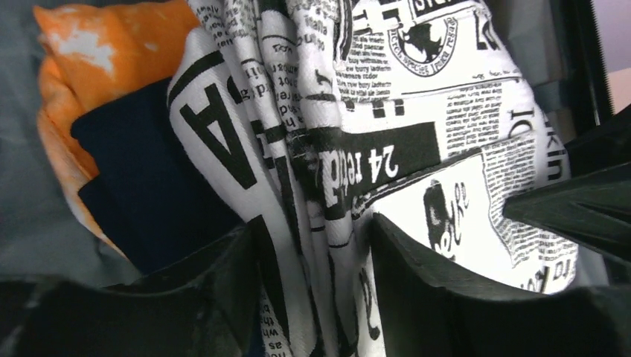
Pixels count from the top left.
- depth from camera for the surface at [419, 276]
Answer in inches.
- 3.3 inches
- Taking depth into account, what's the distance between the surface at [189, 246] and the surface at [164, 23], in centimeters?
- 11.2 centimeters
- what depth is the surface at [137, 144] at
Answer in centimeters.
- 12.7 centimeters
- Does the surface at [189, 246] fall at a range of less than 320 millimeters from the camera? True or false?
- true
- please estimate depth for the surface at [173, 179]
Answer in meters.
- 0.130 meters
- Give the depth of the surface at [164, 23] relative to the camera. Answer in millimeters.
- 158 millimeters
